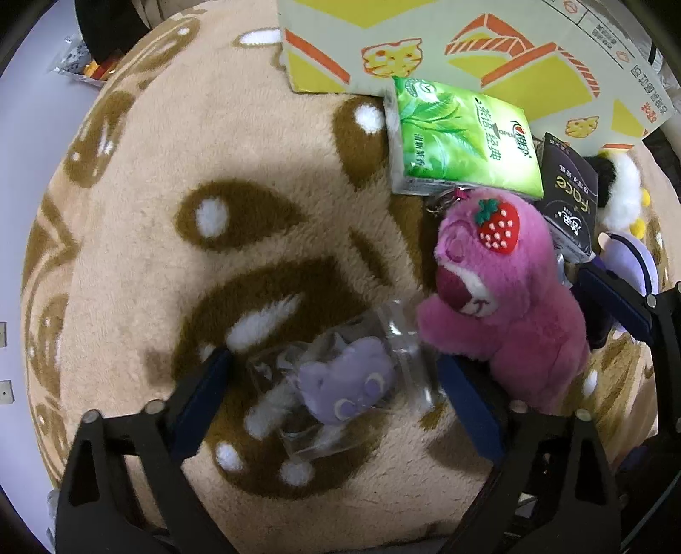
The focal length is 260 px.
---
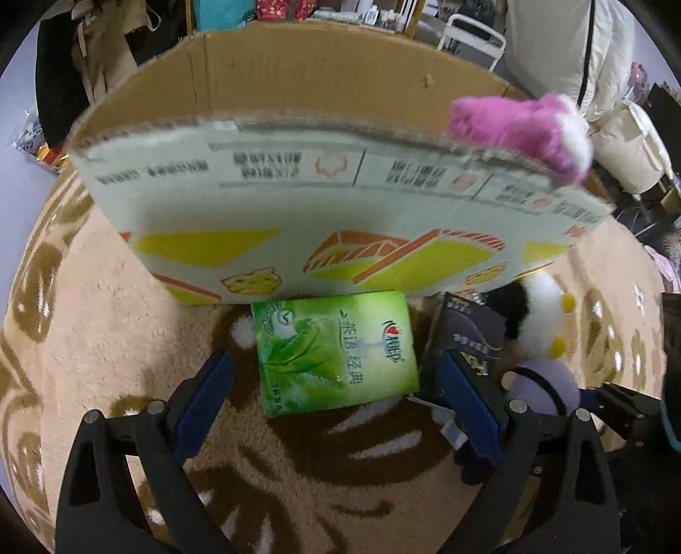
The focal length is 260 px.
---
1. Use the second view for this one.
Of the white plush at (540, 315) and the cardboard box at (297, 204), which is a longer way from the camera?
the white plush
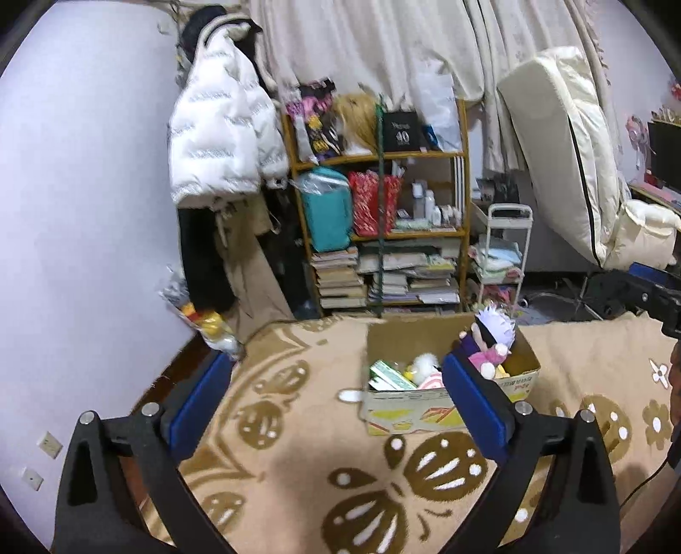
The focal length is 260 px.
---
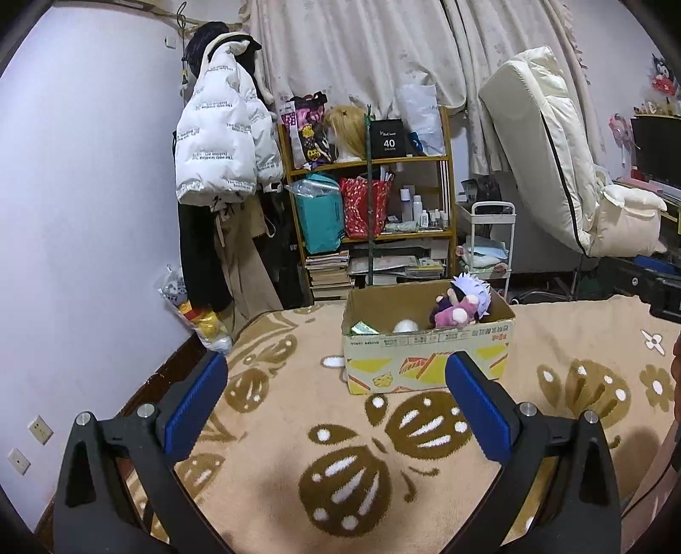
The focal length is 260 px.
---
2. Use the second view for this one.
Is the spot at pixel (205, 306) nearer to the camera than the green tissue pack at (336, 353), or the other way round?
the green tissue pack at (336, 353)
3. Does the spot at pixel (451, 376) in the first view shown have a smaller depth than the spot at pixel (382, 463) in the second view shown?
yes
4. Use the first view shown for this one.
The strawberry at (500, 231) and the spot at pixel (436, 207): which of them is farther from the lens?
the spot at pixel (436, 207)
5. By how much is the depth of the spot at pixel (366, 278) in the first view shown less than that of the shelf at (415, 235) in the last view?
96.5 centimeters
